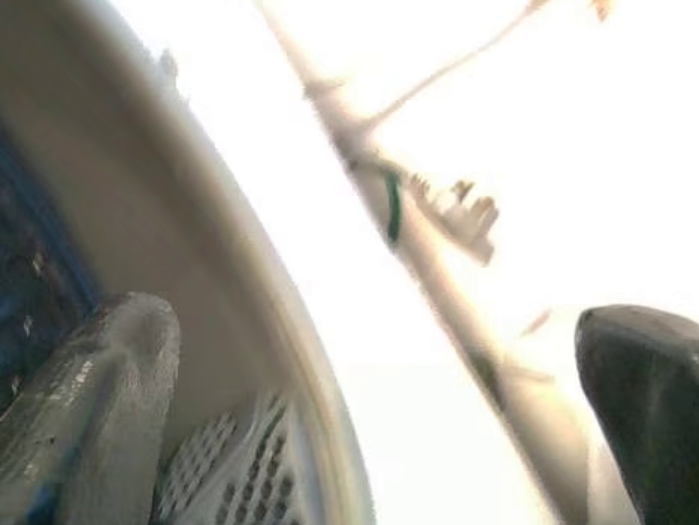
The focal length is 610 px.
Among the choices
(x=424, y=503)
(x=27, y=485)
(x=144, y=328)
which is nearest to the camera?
(x=27, y=485)

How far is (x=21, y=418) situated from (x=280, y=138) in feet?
0.616

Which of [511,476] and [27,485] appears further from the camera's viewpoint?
[511,476]

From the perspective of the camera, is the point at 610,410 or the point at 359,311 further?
the point at 359,311

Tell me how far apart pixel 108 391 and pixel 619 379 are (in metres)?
0.069

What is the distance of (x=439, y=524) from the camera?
209 mm

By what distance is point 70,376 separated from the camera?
67mm

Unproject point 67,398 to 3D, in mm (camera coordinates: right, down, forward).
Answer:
(-31, 15, 64)

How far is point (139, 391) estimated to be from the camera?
7.5 centimetres

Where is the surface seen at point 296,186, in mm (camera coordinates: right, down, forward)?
(-21, -30, 238)

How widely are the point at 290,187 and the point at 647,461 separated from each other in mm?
175

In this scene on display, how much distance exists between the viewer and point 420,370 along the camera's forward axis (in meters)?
0.250

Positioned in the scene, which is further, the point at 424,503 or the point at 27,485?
the point at 424,503

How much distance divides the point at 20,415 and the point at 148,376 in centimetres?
1.8

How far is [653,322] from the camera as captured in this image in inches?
3.40

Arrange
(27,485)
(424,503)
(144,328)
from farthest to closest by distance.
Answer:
(424,503) → (144,328) → (27,485)

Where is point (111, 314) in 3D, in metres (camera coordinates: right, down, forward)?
(-0.033, 0.007, 0.082)

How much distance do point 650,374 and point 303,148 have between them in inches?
7.35

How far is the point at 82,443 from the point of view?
61mm

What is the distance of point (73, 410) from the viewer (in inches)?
2.48

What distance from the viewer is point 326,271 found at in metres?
0.230

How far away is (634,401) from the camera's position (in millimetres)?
85
